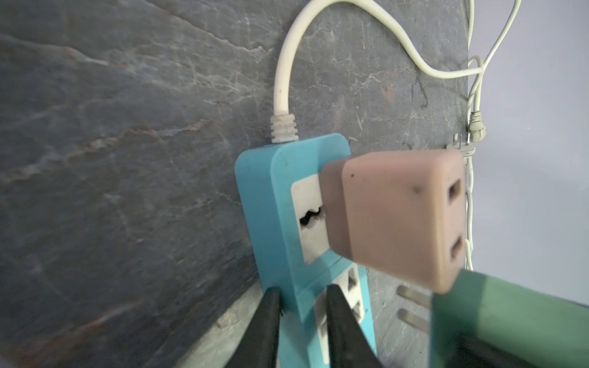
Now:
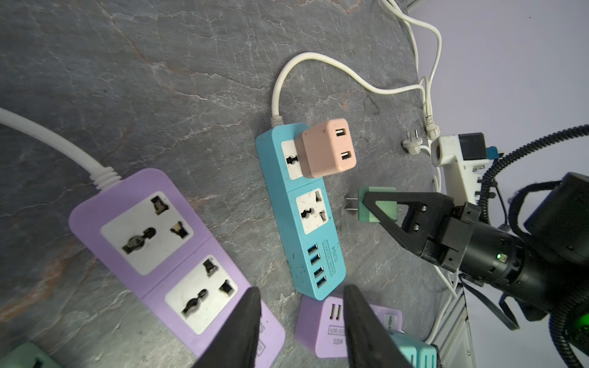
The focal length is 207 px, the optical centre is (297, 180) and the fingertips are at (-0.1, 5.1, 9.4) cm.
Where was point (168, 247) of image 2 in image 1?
out of view
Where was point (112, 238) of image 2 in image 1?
out of view
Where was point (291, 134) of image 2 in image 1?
[314, 161]
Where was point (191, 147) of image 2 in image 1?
[49, 197]
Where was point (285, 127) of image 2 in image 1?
[303, 146]
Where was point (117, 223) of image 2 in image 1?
out of view
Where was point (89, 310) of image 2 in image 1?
out of view
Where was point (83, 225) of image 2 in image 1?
out of view
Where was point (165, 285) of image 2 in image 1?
out of view
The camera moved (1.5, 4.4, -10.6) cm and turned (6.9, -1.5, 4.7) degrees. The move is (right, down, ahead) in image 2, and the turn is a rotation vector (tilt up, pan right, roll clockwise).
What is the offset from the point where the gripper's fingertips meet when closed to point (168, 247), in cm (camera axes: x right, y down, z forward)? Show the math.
Same point in image 1: out of view, so can't triangulate
Estimated depth: about 12.5 cm
Right of the camera: about -7.8 cm
Down from the camera: about 3.8 cm
From the fingertips = (right, down, depth) - fingertips = (-7.8, 3.8, 12.5) - (-0.1, 5.1, 9.4) = (-7.7, -1.3, 3.1) cm
Would closing now pinch that exact spot? no
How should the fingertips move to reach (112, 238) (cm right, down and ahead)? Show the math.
Same point in image 1: out of view, so can't triangulate
Estimated depth: about 11.0 cm
Right of the camera: about -9.9 cm
Down from the camera: about 2.9 cm
From the fingertips = (right, down, depth) - fingertips = (-9.9, 2.9, 11.0) - (-0.1, 5.1, 9.4) = (-9.8, -2.2, 1.6) cm
Would closing now pinch that exact spot? no
